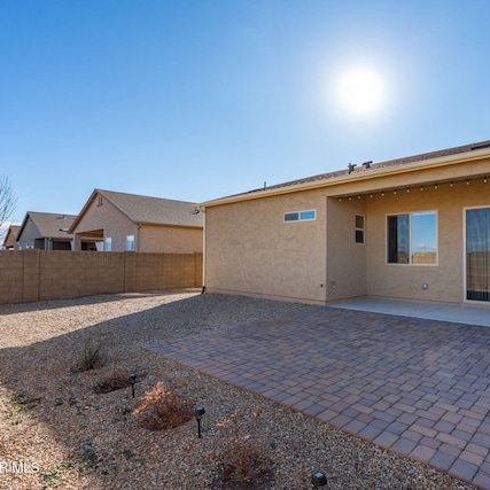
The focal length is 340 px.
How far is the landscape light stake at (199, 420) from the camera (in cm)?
284.0
